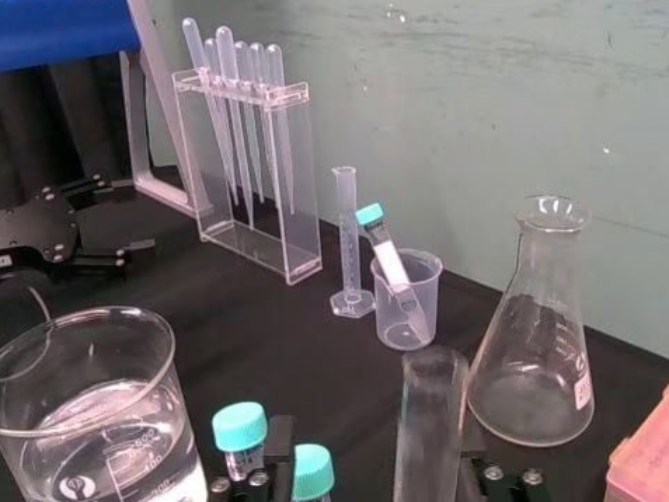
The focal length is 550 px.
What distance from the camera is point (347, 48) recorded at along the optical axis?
0.890m

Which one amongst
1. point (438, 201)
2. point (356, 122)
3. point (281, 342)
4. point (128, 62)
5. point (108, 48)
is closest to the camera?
point (281, 342)

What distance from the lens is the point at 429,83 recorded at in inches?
31.22

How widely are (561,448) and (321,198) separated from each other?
787 millimetres

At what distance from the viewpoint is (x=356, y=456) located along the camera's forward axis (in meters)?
0.359

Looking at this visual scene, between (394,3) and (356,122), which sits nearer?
(394,3)

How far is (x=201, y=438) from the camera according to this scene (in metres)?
0.382

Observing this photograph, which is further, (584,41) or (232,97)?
(584,41)

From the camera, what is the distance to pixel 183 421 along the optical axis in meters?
0.291

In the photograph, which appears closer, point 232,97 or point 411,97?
point 232,97

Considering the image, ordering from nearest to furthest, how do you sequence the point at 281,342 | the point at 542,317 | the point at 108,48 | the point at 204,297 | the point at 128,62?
the point at 542,317, the point at 281,342, the point at 204,297, the point at 108,48, the point at 128,62

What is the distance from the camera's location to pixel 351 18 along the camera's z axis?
859 millimetres

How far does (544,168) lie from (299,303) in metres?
0.393

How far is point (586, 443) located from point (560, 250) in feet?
0.451

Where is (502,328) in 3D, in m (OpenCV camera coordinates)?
(0.105, 0.049, 0.346)

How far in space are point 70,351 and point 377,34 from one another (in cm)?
68.5

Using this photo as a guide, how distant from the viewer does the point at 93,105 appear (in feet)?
2.893

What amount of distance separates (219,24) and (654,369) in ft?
3.368

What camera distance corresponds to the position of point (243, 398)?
411 mm

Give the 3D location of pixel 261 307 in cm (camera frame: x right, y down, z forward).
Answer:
(-6.7, 5.2, 51.2)

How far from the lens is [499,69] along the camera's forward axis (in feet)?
2.307

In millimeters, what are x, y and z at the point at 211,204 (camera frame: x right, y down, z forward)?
(-140, -54, 629)

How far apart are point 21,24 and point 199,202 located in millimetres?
245
